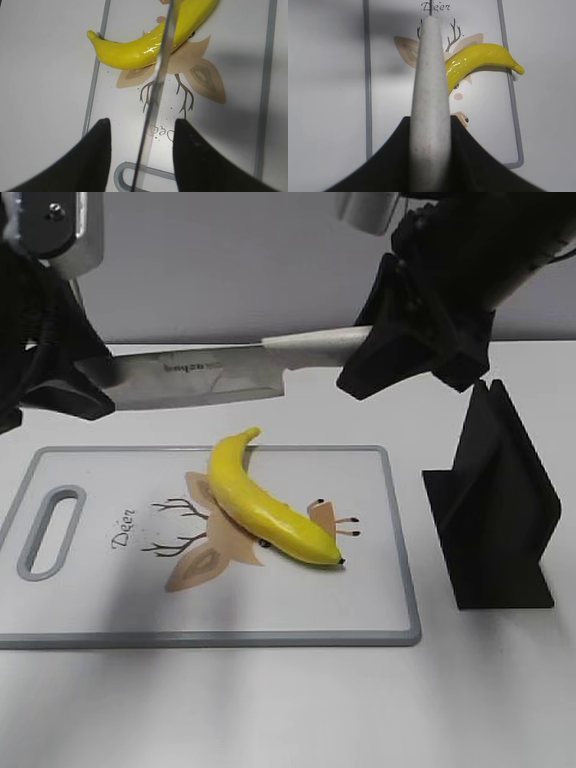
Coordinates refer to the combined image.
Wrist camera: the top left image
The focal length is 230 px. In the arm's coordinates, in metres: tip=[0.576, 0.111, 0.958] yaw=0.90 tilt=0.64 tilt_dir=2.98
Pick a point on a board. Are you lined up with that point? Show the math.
Board: at (241, 39)
Spot straight below the gripper: (188, 127)
Gap right in the image ≈ 0.064 m
Gap up in the image ≈ 0.103 m
Image right, in the arm's axes = (cos(yaw), sin(yaw)) = (cos(0.90), sin(0.90)) = (0.622, 0.783)
Image up, in the arm's axes = (-sin(yaw), cos(yaw)) = (-0.783, 0.622)
Move = gap right · image right + gap up · image up = 0.064 · (0.622, 0.783) + 0.103 · (-0.783, 0.622) = (-0.041, 0.114) m
Target = tip + move = (0.576, 0.111) + (-0.041, 0.114) = (0.535, 0.225) m
Length of the move = √((-0.041)² + 0.114²) = 0.121 m
Lined up (within 0.02 m)? 0.121 ≥ 0.02, so no
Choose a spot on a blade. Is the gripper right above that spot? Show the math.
Blade: at (147, 124)
Spot straight below the gripper: (188, 127)
Gap right in the image ≈ -0.049 m
Gap up in the image ≈ 0.003 m
Image right, in the arm's axes = (cos(yaw), sin(yaw)) = (cos(0.90), sin(0.90)) = (0.622, 0.783)
Image up, in the arm's axes = (-sin(yaw), cos(yaw)) = (-0.783, 0.622)
Move = gap right · image right + gap up · image up = -0.049 · (0.622, 0.783) + 0.003 · (-0.783, 0.622) = (-0.033, -0.037) m
Target = tip + move = (0.576, 0.111) + (-0.033, -0.037) = (0.543, 0.074) m
Length of the move = √((-0.033)² + (-0.037)²) = 0.050 m
Lined up (within 0.02 m)? 0.050 ≥ 0.02, so no
